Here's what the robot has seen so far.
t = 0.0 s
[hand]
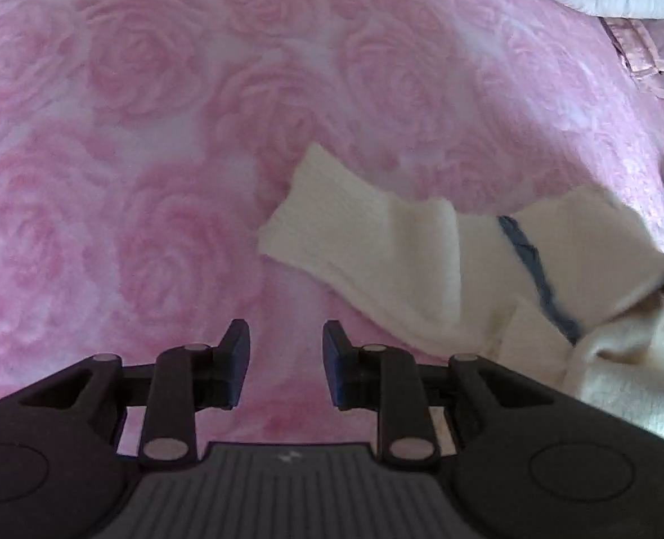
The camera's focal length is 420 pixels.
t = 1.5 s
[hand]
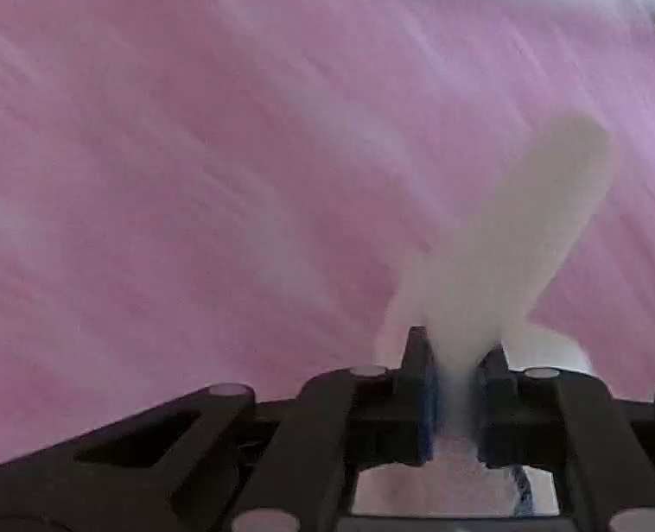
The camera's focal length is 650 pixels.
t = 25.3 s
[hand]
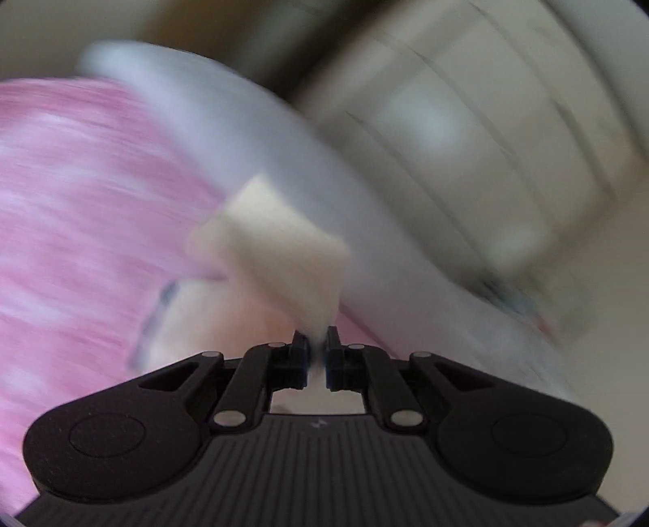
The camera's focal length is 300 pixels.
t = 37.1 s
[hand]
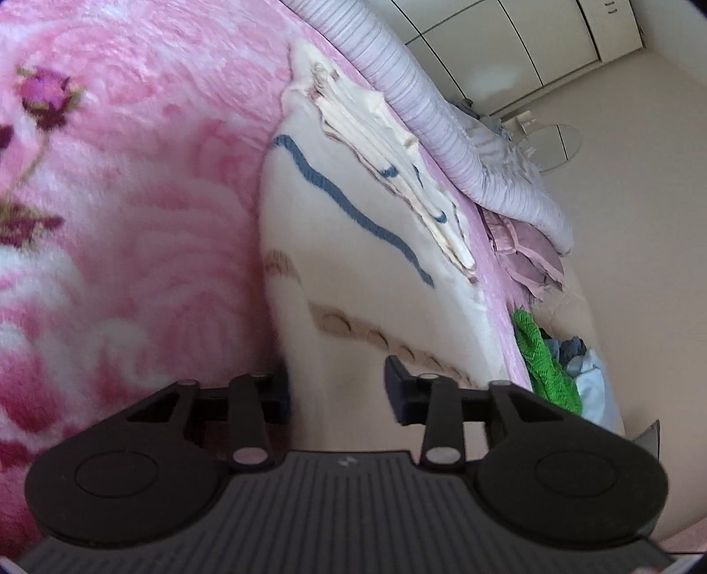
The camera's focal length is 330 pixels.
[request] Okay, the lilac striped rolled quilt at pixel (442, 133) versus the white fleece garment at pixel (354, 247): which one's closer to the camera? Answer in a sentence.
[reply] For the lilac striped rolled quilt at pixel (442, 133) versus the white fleece garment at pixel (354, 247), closer to the camera is the white fleece garment.
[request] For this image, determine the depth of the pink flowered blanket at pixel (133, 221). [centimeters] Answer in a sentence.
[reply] In camera coordinates, the pink flowered blanket at pixel (133, 221) has a depth of 11.3 centimeters.
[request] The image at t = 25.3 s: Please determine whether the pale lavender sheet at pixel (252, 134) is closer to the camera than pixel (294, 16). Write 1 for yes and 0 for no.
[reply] 1
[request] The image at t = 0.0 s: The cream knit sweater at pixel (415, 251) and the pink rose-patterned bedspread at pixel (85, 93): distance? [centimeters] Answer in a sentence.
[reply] Measured in 3D, the distance from the cream knit sweater at pixel (415, 251) to the pink rose-patterned bedspread at pixel (85, 93) is 23.6 centimeters.
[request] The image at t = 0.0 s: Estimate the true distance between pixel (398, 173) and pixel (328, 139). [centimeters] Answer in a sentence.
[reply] Going straight from pixel (398, 173) to pixel (328, 139) covers 5.8 centimeters.
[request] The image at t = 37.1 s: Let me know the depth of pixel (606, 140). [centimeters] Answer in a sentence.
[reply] The distance from the camera to pixel (606, 140) comes out to 141.8 centimeters.
